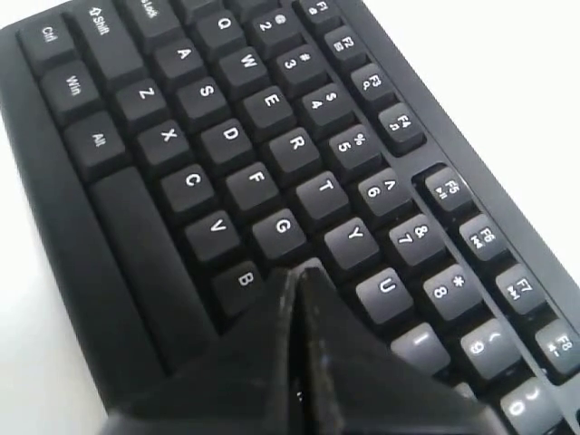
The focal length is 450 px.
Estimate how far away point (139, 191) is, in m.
0.149
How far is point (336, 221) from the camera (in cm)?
14.8
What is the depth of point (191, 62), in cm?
16.5
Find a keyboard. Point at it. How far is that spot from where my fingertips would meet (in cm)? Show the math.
Where the fingertips would meet: at (295, 324), depth ≈ 12.0 cm
Keyboard: at (214, 142), depth ≈ 15.4 cm
Ahead = object depth - fingertip depth = 15.4 - 12.0 = 3.4 cm
Right of the fingertips ≈ -2.8 cm
Down from the fingertips ≈ -5.3 cm
Total distance = √(ahead² + right² + down²) = √(3.4² + (-2.8)² + (-5.3)²) = 6.9 cm
